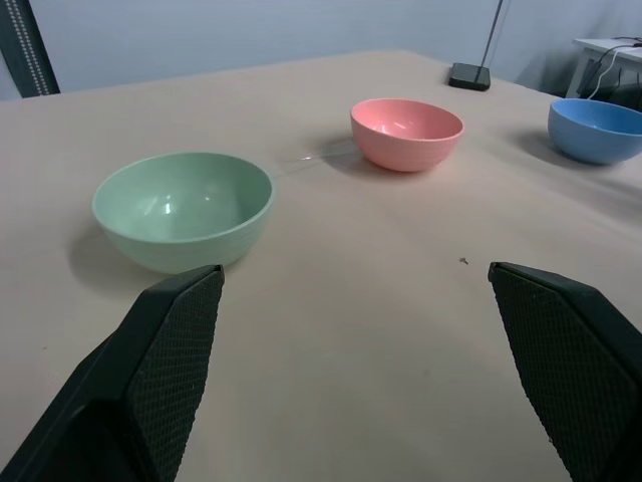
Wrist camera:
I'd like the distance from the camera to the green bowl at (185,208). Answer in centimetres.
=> 34.7 centimetres
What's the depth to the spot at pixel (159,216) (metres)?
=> 0.333 metres
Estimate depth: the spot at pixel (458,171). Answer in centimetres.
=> 46.0 centimetres
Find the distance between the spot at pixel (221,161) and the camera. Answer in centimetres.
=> 34.4 centimetres
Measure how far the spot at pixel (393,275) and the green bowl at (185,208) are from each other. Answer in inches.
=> 7.4 inches
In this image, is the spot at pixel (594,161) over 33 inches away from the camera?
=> no
